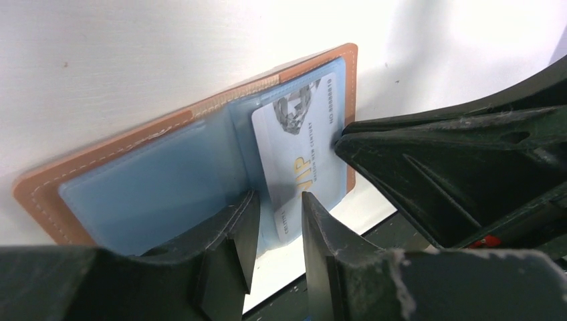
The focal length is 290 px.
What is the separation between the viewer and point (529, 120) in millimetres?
122

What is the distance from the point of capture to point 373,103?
0.20m

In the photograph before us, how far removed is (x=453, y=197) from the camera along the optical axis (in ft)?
0.46

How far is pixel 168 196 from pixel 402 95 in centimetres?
18.2

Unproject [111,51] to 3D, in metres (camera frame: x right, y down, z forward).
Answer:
(-0.054, -0.035, 0.088)

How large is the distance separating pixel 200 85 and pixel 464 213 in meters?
0.13

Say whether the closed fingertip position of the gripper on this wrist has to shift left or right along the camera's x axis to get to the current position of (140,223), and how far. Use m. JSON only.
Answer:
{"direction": "left", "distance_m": 0.054}

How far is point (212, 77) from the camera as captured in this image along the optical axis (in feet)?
0.37

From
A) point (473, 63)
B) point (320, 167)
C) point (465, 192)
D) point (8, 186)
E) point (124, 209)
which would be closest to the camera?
point (8, 186)

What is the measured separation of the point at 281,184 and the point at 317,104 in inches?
1.83

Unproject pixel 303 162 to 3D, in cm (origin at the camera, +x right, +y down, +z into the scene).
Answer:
(0.9, -0.1, 16.3)

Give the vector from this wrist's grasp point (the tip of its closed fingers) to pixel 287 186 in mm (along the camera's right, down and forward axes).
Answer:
(5, -4, 12)

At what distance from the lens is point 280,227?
0.561 feet

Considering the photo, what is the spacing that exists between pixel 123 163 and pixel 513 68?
49.4cm

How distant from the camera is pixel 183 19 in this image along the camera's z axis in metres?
0.10

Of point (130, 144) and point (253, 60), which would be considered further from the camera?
point (253, 60)

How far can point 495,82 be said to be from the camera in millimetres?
368

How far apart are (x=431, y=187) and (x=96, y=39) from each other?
0.15 m

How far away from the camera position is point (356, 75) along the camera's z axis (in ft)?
0.56

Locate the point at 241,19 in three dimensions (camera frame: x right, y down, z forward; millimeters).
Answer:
(-18, -56, 112)

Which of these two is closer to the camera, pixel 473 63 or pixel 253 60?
pixel 253 60

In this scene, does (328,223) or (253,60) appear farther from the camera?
(253,60)

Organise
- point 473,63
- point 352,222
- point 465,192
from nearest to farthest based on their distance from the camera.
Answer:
point 465,192, point 352,222, point 473,63

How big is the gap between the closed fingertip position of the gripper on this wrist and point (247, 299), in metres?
0.09

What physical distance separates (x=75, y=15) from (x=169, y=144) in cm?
4.9

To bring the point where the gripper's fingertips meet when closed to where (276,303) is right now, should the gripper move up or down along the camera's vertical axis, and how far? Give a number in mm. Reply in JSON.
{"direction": "down", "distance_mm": 89}

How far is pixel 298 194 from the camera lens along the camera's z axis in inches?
6.70
